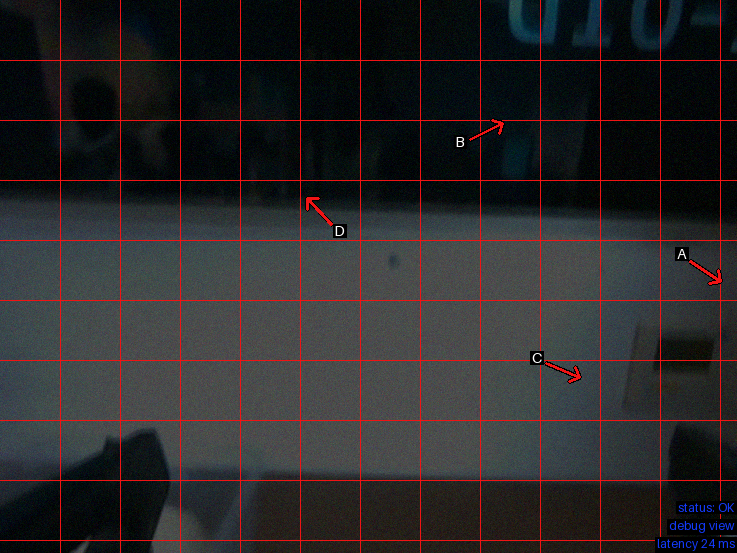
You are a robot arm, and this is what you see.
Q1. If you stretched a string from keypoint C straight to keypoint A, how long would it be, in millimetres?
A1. 222 mm

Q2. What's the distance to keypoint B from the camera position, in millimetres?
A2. 647 mm

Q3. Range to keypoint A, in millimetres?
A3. 616 mm

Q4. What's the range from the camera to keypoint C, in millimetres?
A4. 674 mm

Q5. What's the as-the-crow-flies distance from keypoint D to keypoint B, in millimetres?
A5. 282 mm

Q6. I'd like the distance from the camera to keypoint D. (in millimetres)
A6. 695 mm

